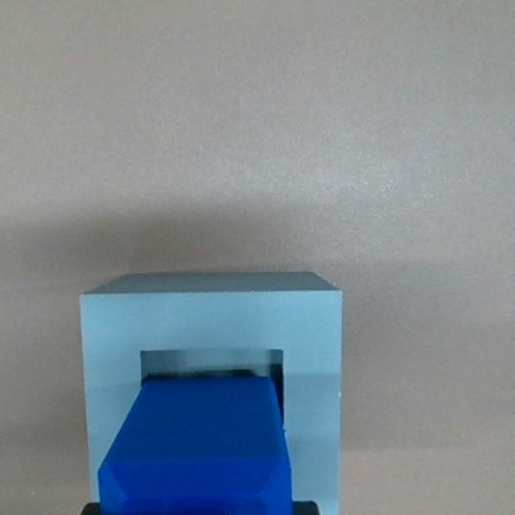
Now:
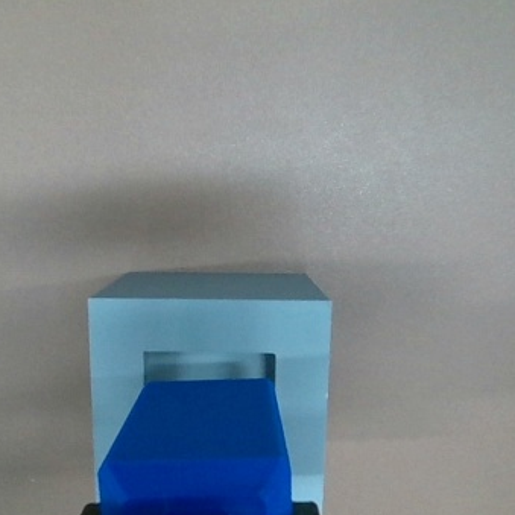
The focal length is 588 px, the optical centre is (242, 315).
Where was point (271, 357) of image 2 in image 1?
[277, 354]
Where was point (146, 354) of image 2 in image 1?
[143, 354]
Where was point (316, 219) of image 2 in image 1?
[335, 217]
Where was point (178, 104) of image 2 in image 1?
[194, 96]
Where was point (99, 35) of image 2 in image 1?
[115, 26]
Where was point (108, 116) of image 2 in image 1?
[122, 108]
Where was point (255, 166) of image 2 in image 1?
[272, 161]
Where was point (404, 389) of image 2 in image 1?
[426, 400]
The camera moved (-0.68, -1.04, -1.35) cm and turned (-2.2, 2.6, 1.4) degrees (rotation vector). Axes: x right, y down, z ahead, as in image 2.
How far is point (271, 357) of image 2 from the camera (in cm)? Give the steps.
Match in image 1: (277, 354)
Lens distortion: small
With the camera's turn undone = (277, 354) rotated by (2.2, -2.6, -1.4) degrees = (251, 331)
Shift in y = 331 - 357 = -26 px
Pixels from centre = 331 - 315 = 16 px
Depth = (focal length * move down - pixels from centre * move ahead) / shift = (588 * (-1.04) - 16 * (-1.35)) / (-26) = (-611.52 - (-21.6)) / (-26) = -589.92 / (-26) = 22.7 cm
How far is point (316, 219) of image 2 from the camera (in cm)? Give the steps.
Match in image 1: (335, 217)
Lens distortion: small
With the camera's turn undone = (335, 217) rotated by (2.2, -2.6, -1.4) degrees = (306, 192)
Shift in y = 192 - 219 = -27 px
Pixels from centre = 192 - 315 = -123 px
Depth = (focal length * move down - pixels from centre * move ahead) / shift = (588 * (-1.04) - (-123) * (-1.35)) / (-27) = (-611.52 - 166.05) / (-27) = -777.57 / (-27) = 28.8 cm
